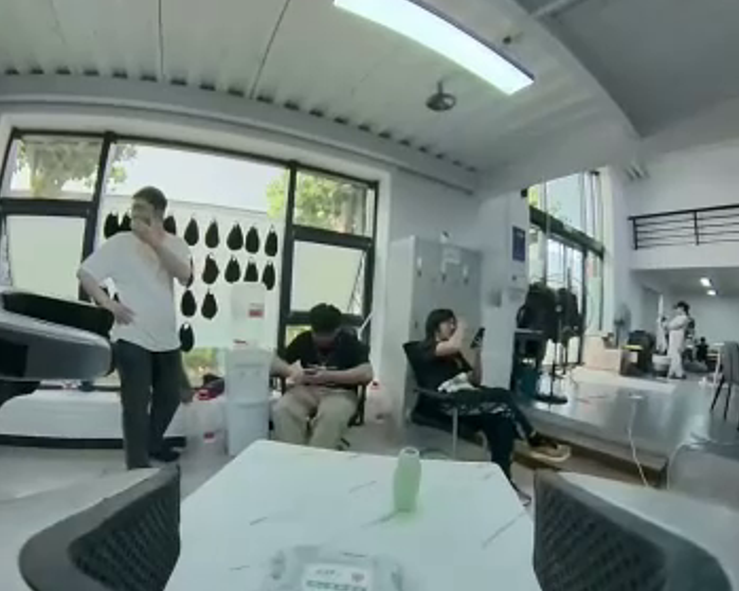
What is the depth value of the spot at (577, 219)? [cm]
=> It's about 476.0 cm away.
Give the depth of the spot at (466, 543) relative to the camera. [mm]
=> I'd estimate 462 mm.
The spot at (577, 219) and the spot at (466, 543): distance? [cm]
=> roughly 565.0 cm
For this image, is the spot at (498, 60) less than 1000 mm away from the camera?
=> no
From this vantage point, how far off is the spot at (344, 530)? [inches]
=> About 19.3 in.
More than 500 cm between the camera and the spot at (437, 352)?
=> no
